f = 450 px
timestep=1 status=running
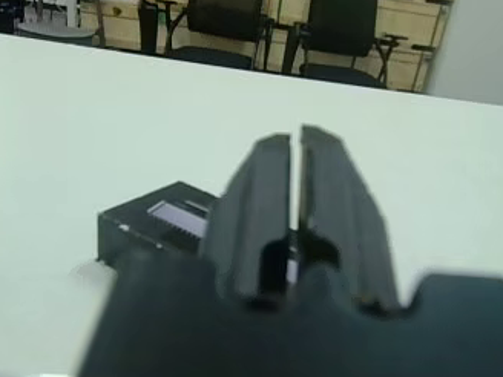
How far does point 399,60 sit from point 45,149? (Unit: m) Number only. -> 2.51
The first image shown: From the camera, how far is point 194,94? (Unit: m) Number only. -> 0.54
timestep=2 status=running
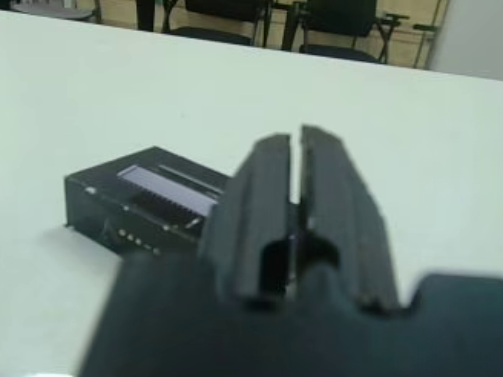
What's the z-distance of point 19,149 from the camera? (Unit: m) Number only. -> 0.29
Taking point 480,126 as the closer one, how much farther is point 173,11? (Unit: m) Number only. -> 1.88
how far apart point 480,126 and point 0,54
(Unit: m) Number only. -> 0.50
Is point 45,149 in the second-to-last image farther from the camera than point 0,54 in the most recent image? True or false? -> false
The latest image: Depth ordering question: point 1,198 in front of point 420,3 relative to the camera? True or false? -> true
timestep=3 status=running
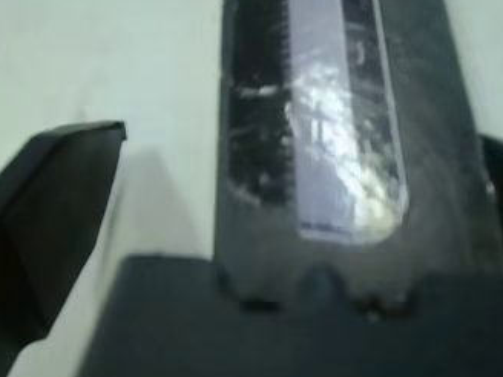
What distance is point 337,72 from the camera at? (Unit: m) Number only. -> 0.10
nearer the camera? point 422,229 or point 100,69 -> point 422,229
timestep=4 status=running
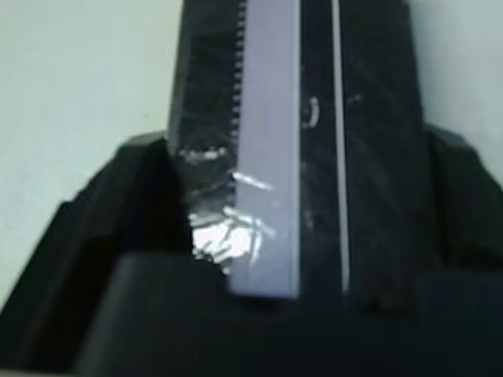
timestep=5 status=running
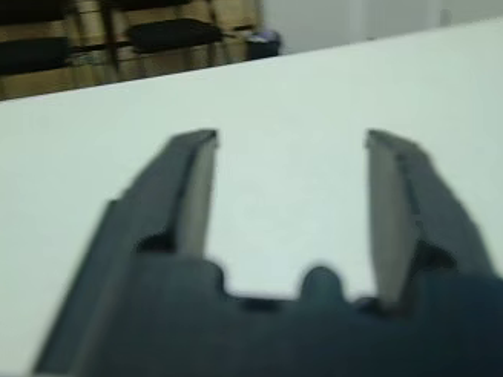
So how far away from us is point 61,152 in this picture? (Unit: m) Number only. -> 0.46
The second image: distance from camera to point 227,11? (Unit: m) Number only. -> 2.30
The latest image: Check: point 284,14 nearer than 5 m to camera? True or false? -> true
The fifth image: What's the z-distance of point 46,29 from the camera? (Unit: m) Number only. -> 2.20
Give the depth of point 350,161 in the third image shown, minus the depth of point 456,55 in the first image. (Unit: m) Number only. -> -2.24
